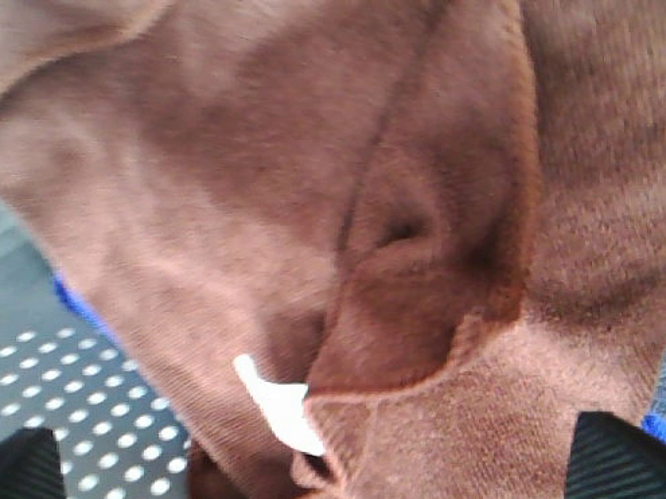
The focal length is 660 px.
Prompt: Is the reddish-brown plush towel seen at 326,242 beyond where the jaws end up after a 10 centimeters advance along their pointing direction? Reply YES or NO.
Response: NO

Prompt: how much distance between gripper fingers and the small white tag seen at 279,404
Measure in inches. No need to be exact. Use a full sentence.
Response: The straight-line distance between the gripper tips and the small white tag seen at 279,404 is 2 inches.

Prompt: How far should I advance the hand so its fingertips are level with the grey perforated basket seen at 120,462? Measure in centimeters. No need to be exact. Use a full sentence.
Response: Measured along the approach axis, the fingertips are short of the grey perforated basket seen at 120,462 by 9 centimeters.

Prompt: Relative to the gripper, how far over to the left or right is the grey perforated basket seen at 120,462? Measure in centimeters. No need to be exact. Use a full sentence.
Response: The lateral move that lines the hand up with the grey perforated basket seen at 120,462 is 6 centimeters to the left.

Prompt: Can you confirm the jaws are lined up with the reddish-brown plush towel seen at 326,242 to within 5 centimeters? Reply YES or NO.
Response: YES

